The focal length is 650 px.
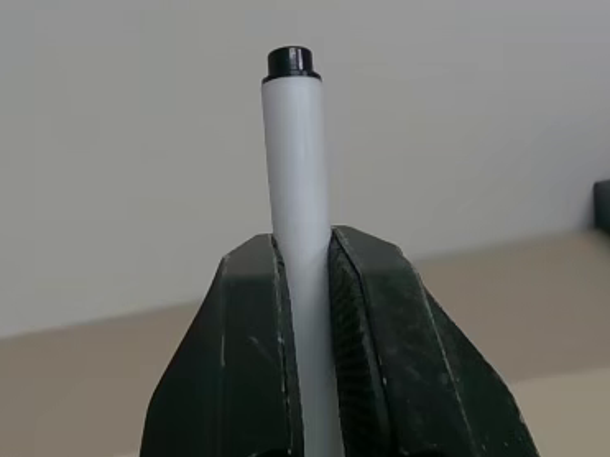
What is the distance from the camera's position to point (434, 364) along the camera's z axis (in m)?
0.07

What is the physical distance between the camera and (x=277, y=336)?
0.07 metres

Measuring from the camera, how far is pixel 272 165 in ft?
0.31

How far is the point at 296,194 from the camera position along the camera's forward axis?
0.09 m

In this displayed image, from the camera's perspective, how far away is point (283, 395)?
0.06 m

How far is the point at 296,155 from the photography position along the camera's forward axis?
3.68 inches

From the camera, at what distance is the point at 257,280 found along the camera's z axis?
80mm

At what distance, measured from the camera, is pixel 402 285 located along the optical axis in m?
0.08
